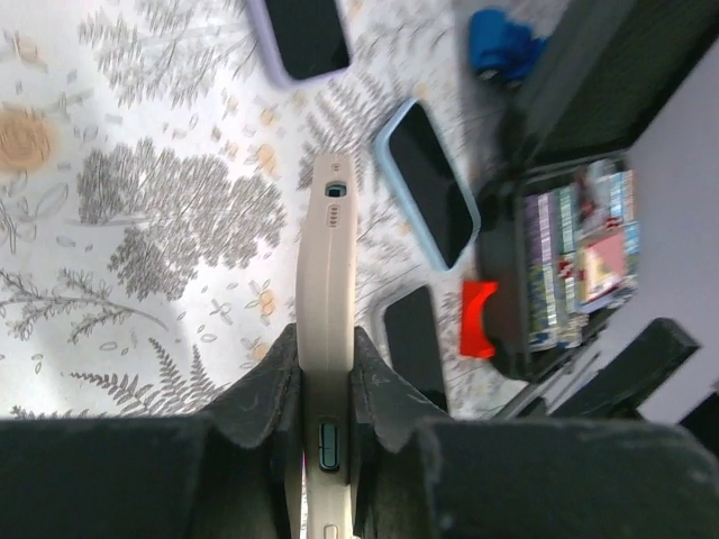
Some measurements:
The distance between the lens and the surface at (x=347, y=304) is 102 mm.
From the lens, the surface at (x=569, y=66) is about 405 mm away.
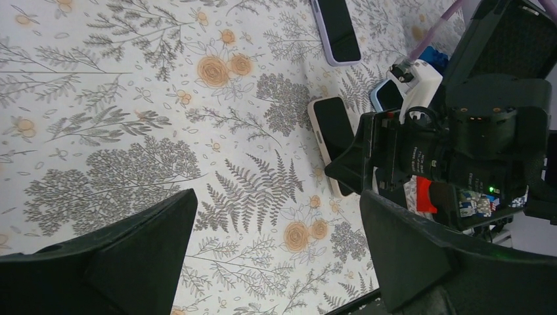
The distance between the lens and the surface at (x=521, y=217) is 706 mm.
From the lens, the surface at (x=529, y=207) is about 247 mm away.
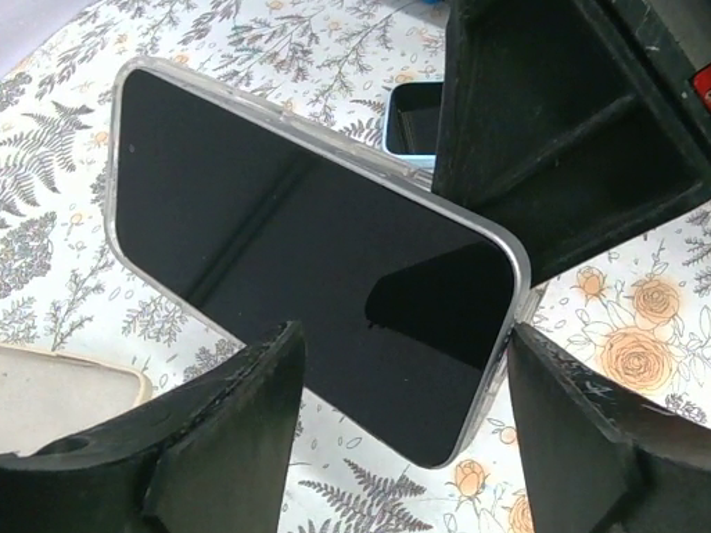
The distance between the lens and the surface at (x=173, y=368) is 393 mm.
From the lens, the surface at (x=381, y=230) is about 150 mm away.
